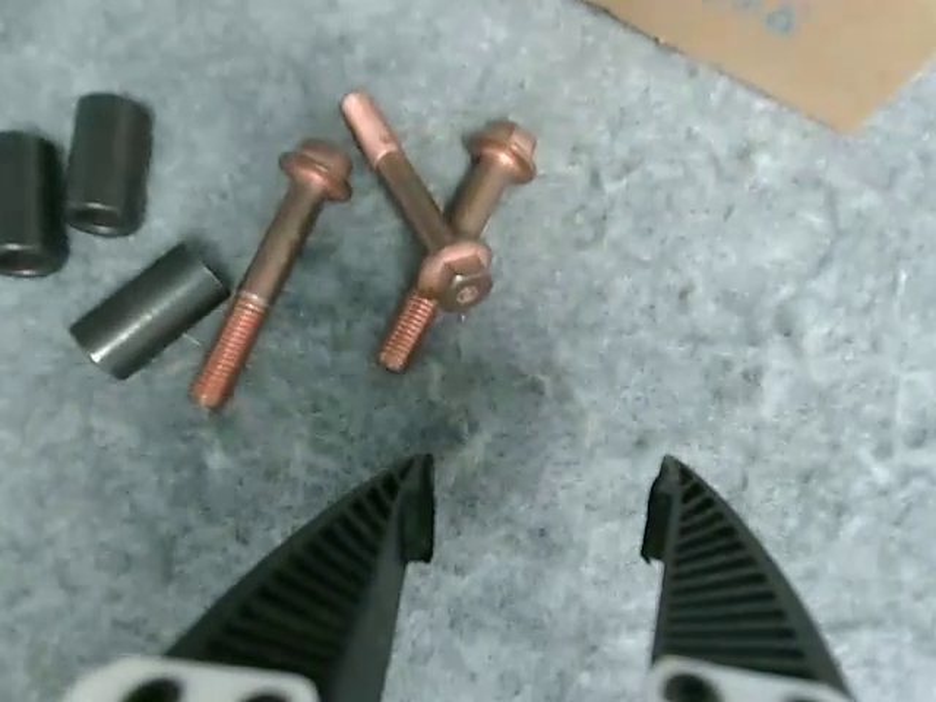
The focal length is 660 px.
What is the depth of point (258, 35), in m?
0.198
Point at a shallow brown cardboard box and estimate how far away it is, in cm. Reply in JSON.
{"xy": [829, 57], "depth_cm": 18.4}
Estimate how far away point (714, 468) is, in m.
0.168
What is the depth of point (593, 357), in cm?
17.5
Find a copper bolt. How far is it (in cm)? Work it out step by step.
Location: (316, 168)
Edge pixels: (229, 396), (328, 143)
Size in the image = √((328 − 229)² + (396 − 143)²) = 272 px
True size ≈ 7.1 cm
Distance = focal length × true size ÷ size in the image = 660 × 7.1 ÷ 272 = 17.2 cm
